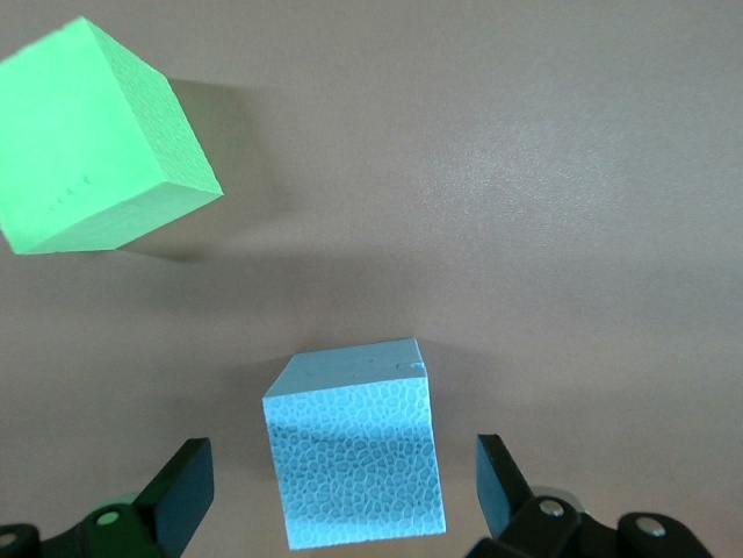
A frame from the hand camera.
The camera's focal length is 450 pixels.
- A graduated filter darkens the photo progressively toward its top edge. Which of the blue block at column 346, row 412 or the green block at column 105, row 163 gets darkened more?
a: the blue block b: the green block
- b: the green block
- Interpolating halfway from the blue block at column 346, row 412 toward the green block at column 105, row 163, is the new point to the right or left of where you started?
a: left b: right
- a: left
- Would pushing the blue block at column 346, row 412 away from the green block at column 105, row 163 send it rightward in this image?
a: yes b: no
- a: yes
